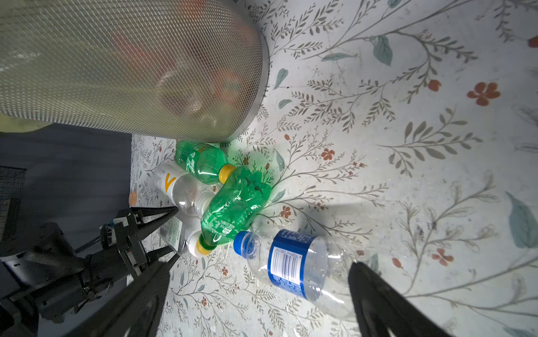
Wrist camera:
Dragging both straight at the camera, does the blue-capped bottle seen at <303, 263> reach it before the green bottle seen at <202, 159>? yes
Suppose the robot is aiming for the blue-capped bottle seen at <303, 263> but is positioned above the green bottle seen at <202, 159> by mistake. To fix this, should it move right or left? right
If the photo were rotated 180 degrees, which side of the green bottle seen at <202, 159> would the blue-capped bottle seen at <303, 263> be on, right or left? left
